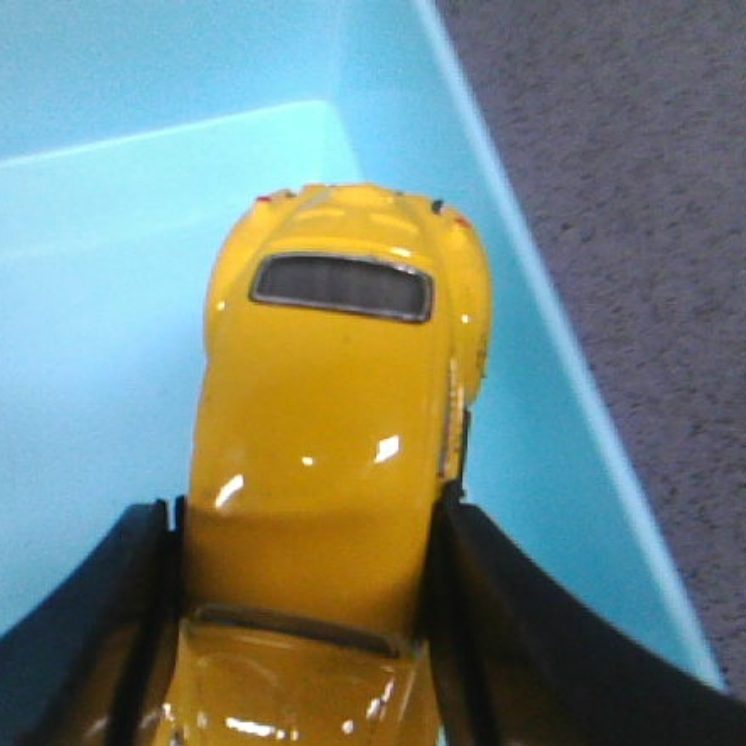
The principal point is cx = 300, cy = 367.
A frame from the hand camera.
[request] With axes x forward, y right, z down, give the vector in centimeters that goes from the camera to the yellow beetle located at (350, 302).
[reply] 11.8, 0.7, -0.9
